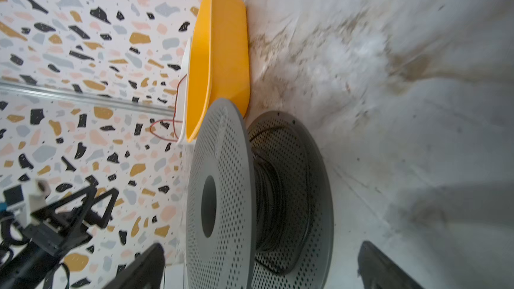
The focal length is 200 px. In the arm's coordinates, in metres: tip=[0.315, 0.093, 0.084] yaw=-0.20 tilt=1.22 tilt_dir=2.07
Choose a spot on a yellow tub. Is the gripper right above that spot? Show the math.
Yellow tub: pixel (219, 65)
Going straight down, the gripper lands at: (354, 241)
Gap right in the picture: about -0.121 m
Gap up in the picture: about 0.187 m
Picture right, in the arm's axes = (cos(yaw), sin(yaw)) = (cos(-0.20), sin(-0.20)) = (0.980, -0.199)
Picture up, in the arm's axes = (-sin(yaw), cos(yaw)) = (0.199, 0.980)
Move = gap right * picture right + gap up * picture up = -0.121 * (0.980, -0.199) + 0.187 * (0.199, 0.980) = (-0.081, 0.207) m
Target = tip + move = (0.315, 0.093) + (-0.081, 0.207) = (0.234, 0.300) m
Distance to move = sqrt((-0.081)^2 + 0.207^2) = 0.222 m
Lined up (within 0.02 m)? 0.222 >= 0.02, so no
